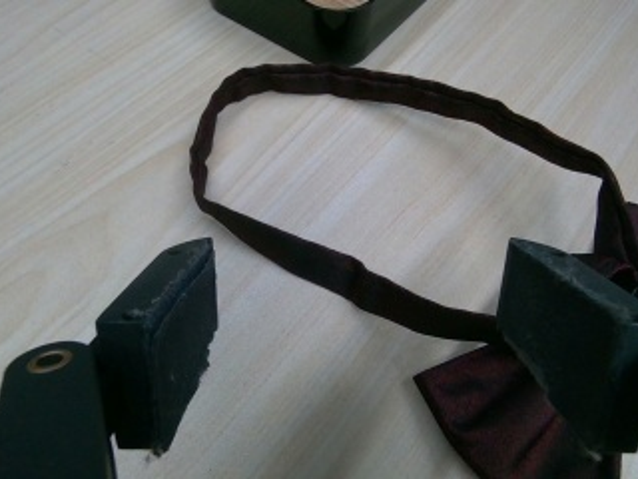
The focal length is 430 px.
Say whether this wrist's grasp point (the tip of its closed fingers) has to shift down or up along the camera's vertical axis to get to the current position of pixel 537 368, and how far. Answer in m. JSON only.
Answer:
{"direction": "down", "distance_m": 0.018}

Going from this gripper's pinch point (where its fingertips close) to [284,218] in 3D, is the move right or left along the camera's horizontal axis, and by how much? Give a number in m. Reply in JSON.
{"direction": "left", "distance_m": 0.024}

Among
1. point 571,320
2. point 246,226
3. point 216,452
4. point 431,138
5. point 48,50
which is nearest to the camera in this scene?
point 571,320

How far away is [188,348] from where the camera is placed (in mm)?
84

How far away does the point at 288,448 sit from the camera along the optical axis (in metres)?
0.130

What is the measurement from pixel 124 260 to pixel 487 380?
5.16 inches

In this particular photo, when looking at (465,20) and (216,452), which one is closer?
(216,452)

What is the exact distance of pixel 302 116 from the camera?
19.0 centimetres

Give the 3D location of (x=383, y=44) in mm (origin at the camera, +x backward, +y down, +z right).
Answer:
(-212, -96, 32)

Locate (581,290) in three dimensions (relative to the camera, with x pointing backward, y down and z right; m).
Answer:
(-0.072, 0.009, 0.044)

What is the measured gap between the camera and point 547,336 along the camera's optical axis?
8.0cm

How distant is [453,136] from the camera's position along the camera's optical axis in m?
0.185

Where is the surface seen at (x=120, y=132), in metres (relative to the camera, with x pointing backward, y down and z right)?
(-0.186, -0.046, -0.086)

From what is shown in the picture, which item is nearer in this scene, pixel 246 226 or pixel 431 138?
pixel 246 226

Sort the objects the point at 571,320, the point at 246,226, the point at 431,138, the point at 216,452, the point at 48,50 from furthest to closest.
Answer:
the point at 48,50
the point at 431,138
the point at 246,226
the point at 216,452
the point at 571,320

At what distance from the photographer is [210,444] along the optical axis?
130 mm

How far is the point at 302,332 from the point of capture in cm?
14.6

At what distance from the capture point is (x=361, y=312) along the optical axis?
0.488ft

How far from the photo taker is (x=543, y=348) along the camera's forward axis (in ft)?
0.266

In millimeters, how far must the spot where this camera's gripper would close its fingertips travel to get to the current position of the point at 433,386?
51

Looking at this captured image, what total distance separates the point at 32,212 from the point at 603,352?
0.188 meters

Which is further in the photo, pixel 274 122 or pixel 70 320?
pixel 274 122

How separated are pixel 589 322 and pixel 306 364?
0.090 m

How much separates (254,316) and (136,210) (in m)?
0.065

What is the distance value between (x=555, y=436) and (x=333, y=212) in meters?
0.102

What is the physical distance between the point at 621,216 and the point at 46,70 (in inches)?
9.57

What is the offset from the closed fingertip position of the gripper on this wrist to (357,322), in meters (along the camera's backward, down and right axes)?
(-0.035, 0.022, 0.003)
